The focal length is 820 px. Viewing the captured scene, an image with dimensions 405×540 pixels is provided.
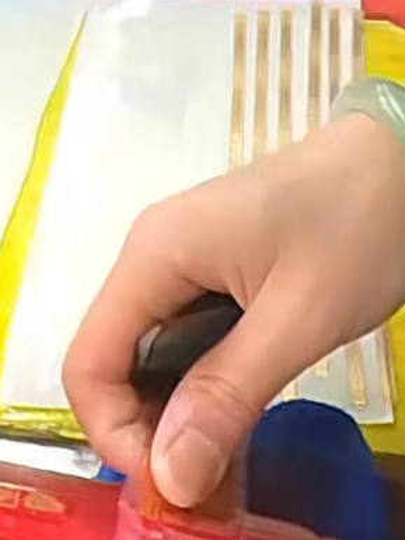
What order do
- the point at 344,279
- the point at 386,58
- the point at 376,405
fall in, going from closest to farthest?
1. the point at 344,279
2. the point at 376,405
3. the point at 386,58

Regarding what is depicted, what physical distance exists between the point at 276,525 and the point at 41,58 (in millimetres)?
277

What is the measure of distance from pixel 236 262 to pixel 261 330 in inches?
0.74

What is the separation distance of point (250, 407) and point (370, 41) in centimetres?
27.4

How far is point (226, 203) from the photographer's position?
0.219m

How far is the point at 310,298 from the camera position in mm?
216

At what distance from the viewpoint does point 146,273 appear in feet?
0.745

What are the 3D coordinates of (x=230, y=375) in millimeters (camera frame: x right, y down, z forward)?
(7, 27, 221)

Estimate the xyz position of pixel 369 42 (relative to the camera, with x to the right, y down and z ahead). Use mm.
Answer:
(90, -122, 432)

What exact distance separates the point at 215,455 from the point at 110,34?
0.931 ft

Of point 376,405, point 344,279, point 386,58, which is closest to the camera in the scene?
point 344,279

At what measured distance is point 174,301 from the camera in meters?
0.230

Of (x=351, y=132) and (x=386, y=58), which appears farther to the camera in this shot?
(x=386, y=58)

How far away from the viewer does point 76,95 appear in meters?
0.427

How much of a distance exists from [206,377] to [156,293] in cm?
2.6

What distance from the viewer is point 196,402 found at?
0.222 m

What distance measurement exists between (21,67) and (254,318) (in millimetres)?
252

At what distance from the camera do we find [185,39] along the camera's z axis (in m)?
0.448

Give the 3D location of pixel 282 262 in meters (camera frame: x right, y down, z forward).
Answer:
(0.021, -0.002, 0.216)

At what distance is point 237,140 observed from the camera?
1.409 feet

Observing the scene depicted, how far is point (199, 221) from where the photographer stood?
22.0 cm
